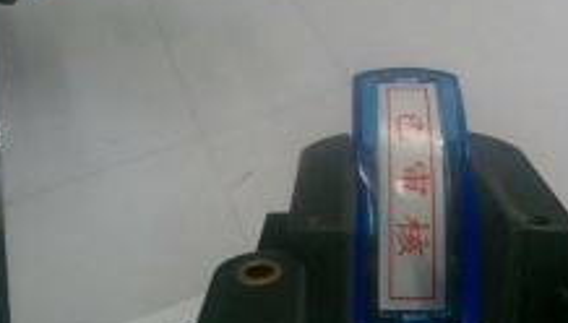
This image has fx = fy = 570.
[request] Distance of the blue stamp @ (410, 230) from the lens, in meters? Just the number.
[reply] 0.091
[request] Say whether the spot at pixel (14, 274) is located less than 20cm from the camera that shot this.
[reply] No.
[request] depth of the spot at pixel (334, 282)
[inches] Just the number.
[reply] 3.0
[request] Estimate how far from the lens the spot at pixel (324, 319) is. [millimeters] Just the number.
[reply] 78
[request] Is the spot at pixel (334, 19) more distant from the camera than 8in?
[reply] Yes.
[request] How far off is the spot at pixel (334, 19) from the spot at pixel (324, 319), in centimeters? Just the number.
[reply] 32.4
